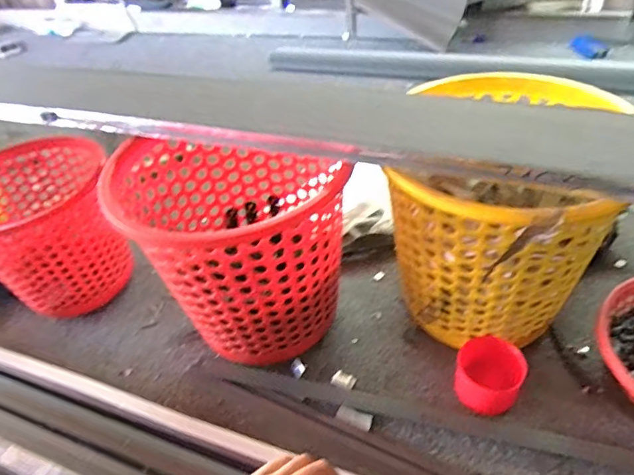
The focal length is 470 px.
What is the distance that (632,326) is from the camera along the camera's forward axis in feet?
1.698

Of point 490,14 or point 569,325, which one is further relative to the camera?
point 490,14

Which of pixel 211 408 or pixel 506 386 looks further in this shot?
pixel 211 408

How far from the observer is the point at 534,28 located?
1526mm

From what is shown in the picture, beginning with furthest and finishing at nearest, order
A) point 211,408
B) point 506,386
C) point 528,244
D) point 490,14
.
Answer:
point 490,14 → point 211,408 → point 506,386 → point 528,244

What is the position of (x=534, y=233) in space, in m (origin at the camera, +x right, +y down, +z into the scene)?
(0.172, -0.003, 0.375)

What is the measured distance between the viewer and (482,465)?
18.42 inches

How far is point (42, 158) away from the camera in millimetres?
689

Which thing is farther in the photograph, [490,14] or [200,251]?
[490,14]

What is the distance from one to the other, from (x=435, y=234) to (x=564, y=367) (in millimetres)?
242

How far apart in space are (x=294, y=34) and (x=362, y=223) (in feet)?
4.602

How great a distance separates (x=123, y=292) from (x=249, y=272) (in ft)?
1.183

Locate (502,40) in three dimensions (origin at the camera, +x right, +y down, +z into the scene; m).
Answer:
(0.608, -0.648, 1.559)

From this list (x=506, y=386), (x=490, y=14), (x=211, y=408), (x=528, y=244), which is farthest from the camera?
(x=490, y=14)

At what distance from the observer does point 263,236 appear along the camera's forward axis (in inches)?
15.90

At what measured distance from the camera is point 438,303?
0.514 meters

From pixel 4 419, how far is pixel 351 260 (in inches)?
18.73

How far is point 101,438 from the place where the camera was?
20.69 inches

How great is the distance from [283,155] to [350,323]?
23.3 cm

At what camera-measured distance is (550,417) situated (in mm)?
496

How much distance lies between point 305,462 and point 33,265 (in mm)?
428

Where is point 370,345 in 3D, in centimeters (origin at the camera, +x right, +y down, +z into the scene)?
(6.6, 13.5, 58.8)

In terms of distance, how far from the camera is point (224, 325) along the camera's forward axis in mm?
513
